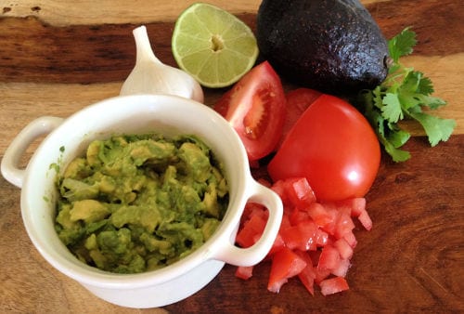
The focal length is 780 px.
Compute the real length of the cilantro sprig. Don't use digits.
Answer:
seven centimetres
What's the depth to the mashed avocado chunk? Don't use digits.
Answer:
thirty-nine centimetres
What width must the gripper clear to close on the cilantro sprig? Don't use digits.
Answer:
five centimetres
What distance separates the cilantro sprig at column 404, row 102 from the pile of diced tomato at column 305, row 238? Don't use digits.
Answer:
ten centimetres
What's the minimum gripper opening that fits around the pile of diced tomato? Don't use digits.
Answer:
seven centimetres
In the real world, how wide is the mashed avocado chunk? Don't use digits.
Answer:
nine centimetres
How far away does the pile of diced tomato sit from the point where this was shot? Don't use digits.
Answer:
forty-two centimetres
